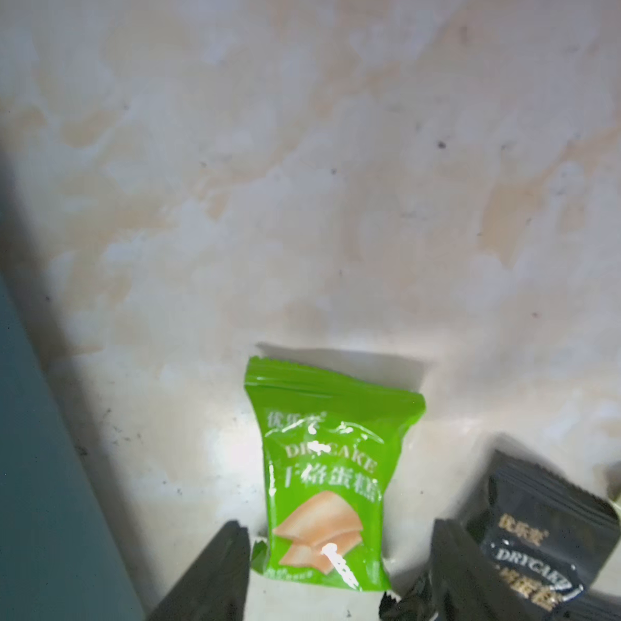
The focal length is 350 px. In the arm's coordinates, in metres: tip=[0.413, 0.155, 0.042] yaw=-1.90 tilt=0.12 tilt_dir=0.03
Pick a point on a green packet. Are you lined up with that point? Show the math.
Green packet: at (326, 461)
Going straight down, the gripper lands at: (362, 477)
Error right in the picture ≈ -0.011 m
Error up in the picture ≈ 0.005 m
Picture right, in the arm's axes = (cos(yaw), sin(yaw)) = (cos(-1.90), sin(-1.90)) = (-0.323, -0.946)
Picture up, in the arm's axes = (-sin(yaw), cos(yaw)) = (0.946, -0.323)
Move = error right × picture right + error up × picture up = -0.011 × (-0.323, -0.946) + 0.005 × (0.946, -0.323) = (0.008, 0.009) m
New position = tip + move = (0.413, 0.155) + (0.008, 0.009) = (0.421, 0.164) m
Distance to move = √(0.008² + 0.009²) = 0.012 m
Lined up (within 0.02 m)? 0.012 < 0.02, so yes
